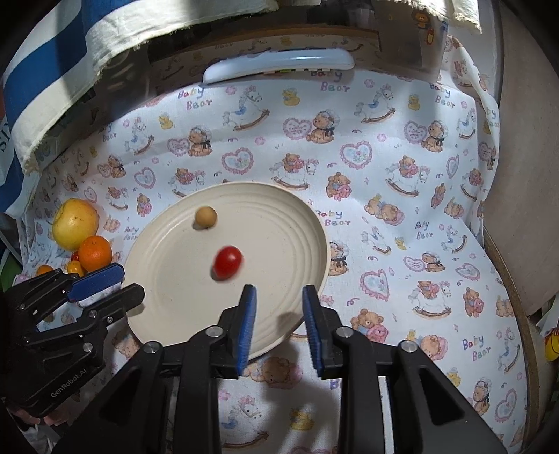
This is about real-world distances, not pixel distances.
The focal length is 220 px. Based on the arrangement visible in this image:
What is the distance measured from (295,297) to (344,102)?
0.600 ft

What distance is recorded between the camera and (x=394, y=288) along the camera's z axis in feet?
0.558

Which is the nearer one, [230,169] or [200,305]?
[200,305]

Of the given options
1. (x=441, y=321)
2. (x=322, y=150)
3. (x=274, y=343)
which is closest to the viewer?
(x=274, y=343)

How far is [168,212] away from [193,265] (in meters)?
0.077

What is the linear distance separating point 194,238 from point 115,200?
17.9 centimetres

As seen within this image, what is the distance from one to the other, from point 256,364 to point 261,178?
7.52 inches

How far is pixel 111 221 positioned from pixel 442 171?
0.469m

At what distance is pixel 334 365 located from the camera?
66 millimetres

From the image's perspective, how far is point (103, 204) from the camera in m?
0.261

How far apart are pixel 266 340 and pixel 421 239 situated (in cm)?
21.9

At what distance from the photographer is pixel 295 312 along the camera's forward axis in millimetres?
147

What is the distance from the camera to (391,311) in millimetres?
148

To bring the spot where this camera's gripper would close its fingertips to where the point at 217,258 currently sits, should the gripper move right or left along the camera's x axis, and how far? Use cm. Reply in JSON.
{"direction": "left", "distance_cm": 5.2}

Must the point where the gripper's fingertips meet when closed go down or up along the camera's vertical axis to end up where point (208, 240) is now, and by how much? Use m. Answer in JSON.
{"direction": "up", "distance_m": 0.032}

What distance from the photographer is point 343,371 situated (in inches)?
2.50

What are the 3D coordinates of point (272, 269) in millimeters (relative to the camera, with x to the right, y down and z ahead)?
(-6, 29, 182)

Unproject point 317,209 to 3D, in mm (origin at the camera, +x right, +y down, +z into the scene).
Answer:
(42, -29, 234)

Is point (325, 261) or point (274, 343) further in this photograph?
point (325, 261)

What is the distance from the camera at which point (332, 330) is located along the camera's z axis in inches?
3.23

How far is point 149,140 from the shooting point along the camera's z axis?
0.639 ft

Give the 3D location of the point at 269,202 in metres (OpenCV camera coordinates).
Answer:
(-0.010, -0.035, 0.224)

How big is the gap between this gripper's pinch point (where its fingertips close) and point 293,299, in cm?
3.4

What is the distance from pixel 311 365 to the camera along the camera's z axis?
0.422ft

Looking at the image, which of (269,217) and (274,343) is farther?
(269,217)

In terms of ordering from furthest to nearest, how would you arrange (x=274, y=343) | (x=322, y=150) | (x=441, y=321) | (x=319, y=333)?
1. (x=322, y=150)
2. (x=441, y=321)
3. (x=274, y=343)
4. (x=319, y=333)

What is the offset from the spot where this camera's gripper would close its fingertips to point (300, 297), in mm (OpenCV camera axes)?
(15, 11, 28)
